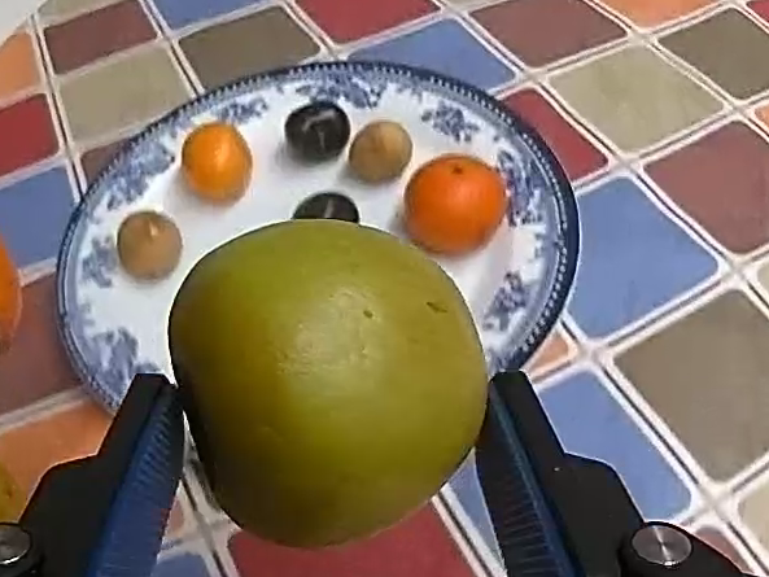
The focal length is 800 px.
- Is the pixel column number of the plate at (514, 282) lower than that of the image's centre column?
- no
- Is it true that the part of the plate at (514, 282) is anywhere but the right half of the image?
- no
